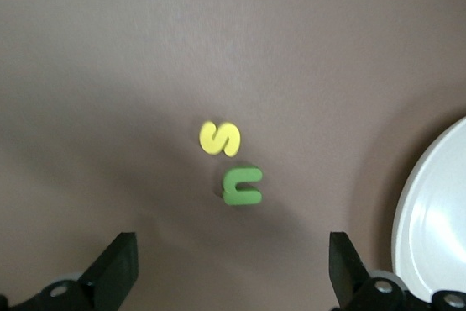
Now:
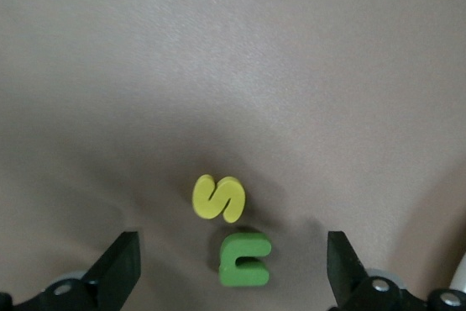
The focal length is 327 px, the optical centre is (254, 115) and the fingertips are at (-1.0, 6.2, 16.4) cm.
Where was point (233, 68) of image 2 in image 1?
[225, 36]
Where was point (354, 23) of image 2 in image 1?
out of view
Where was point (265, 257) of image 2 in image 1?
[257, 181]
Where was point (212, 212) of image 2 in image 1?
[215, 148]
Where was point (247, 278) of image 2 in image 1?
[245, 198]
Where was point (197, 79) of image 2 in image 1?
[197, 46]
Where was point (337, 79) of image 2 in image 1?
[307, 42]
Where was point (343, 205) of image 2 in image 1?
[316, 141]
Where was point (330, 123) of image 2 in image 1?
[303, 78]
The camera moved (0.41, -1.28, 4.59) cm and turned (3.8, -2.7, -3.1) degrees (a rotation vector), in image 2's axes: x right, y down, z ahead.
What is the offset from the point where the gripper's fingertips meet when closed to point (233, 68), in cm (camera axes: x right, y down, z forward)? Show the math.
Same point in image 1: (225, 36)
Lens distortion: small
With the camera's turn undone = (225, 36) rotated by (-3.8, 2.7, 3.1) degrees = (244, 58)
Shift in x = 244 - 233 = 11 px
Pixels from centre = 244 - 254 = -10 px
Depth = (focal length * move right - pixels from centre * move ahead) / shift = (327 * 0.41 - (-10) * 4.59) / 11 = (134.07 - (-45.9)) / 11 = 179.97 / 11 = 16.4 cm
Right of the camera = (x - centre x) * depth / focal length = (233 - 254) * 16.4 / 327 = -1.1 cm
Down from the camera = (y - centre y) * depth / focal length = (68 - 115) * 16.4 / 327 = -2.4 cm
Offset = (right, down, depth) - fingertips = (-1.1, -2.4, 16.4) - (-1.0, 6.2, 16.4) = (-0.1, -8.6, 0.0) cm
Is that point where the fingertips would close? no
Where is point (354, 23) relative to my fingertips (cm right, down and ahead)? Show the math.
Same point in image 1: out of view, so can't triangulate
Depth ≈ 16.9 cm
Right of the camera = (x - centre x) * depth / focal length = (354 - 254) * 16.9 / 327 = 5.2 cm
Down from the camera = (y - centre y) * depth / focal length = (23 - 115) * 16.9 / 327 = -4.8 cm
Offset = (right, down, depth) - fingertips = (5.2, -4.8, 16.9) - (-1.0, 6.2, 16.4) = (6.2, -11.0, 0.5) cm
Is that point where the fingertips would close? no
